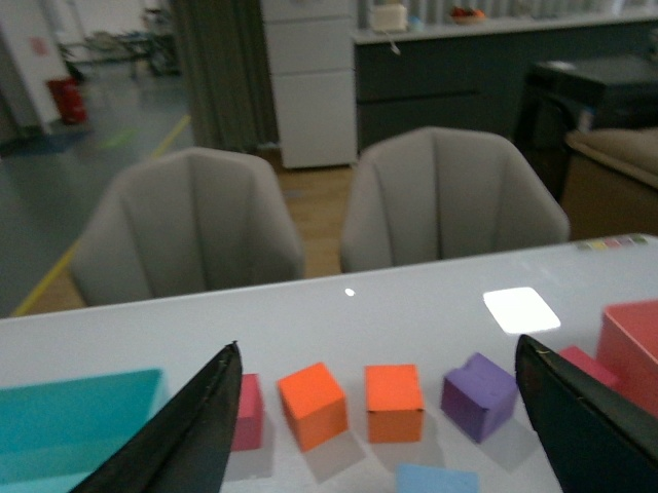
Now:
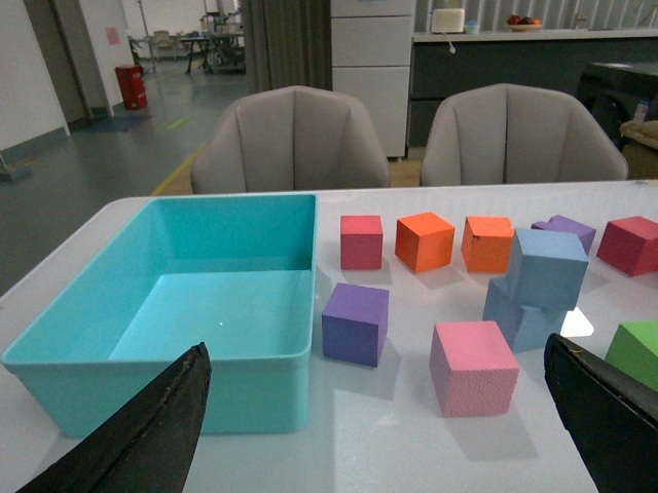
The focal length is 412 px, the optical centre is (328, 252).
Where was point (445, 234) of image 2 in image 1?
[334, 405]
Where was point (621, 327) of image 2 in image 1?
out of view
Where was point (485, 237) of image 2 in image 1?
[382, 412]
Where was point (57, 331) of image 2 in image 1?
out of view
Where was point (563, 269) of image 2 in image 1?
out of view
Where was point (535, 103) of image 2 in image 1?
[465, 150]
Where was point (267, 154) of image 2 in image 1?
[166, 232]
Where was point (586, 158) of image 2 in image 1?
[524, 214]
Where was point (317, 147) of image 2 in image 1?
[221, 221]
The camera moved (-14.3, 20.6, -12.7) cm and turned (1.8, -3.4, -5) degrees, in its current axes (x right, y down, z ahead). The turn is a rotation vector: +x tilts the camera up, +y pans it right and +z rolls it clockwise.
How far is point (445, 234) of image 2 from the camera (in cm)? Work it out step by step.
Same point in image 1: (334, 405)
Lens distortion: small
Corrected for the turn = (334, 405) rotated by (-1.8, 3.4, 5) degrees = (345, 421)
Parallax in y = 421 - 234 = 187 px
Pixels from centre = 421 - 252 = 169 px
Depth = (focal length * move down - pixels from centre * move ahead) / parallax = (412 * 20.6 - 169 * (-12.7)) / 187 = (8487.2 - (-2146.3)) / 187 = 10633.5 / 187 = 56.9 cm
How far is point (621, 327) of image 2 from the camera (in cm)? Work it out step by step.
Same point in image 1: out of view, so can't triangulate
Depth by eye ≈ 38.5 cm
